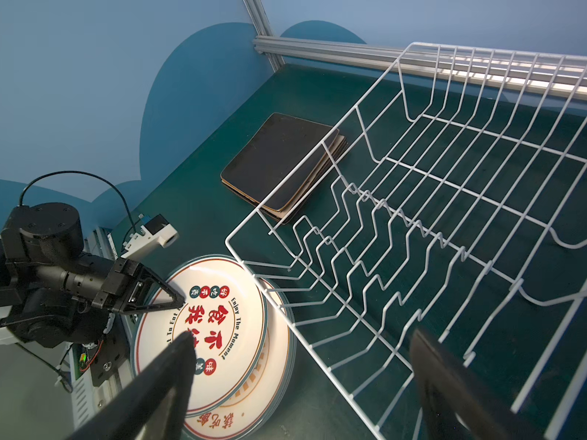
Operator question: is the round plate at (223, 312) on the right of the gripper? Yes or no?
no
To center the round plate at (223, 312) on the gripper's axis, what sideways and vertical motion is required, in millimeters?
left 115; down 219
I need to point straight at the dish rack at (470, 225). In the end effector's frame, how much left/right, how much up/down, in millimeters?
right 233; down 83
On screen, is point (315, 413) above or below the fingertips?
below
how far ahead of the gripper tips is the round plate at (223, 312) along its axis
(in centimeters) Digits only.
21
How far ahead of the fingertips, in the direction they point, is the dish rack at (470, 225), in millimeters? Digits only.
228
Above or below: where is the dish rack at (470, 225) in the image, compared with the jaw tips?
above
